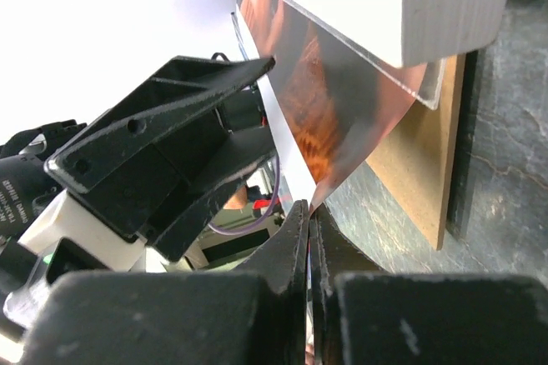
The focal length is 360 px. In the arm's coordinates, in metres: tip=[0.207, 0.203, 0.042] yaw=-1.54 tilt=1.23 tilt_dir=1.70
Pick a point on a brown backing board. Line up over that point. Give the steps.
Brown backing board: at (428, 157)
Going straight down, the gripper lands at: (383, 183)
Gap right in the picture ~ 0.017 m
Gap up in the picture ~ 0.041 m
Picture right, in the arm's axes = (cos(yaw), sin(yaw)) = (cos(-1.54), sin(-1.54)) = (0.031, -1.000)
Picture up, in the arm's axes = (-sin(yaw), cos(yaw)) = (1.000, 0.031)
Move = gap right * picture right + gap up * picture up = 0.017 * (0.031, -1.000) + 0.041 * (1.000, 0.031) = (0.042, -0.016) m
Target = tip + move = (0.207, 0.203) + (0.042, -0.016) = (0.249, 0.187) m
Length of the move = sqrt(0.042**2 + (-0.016)**2) = 0.045 m
Lined up before the move (within 0.02 m)? 0.045 >= 0.02, so no
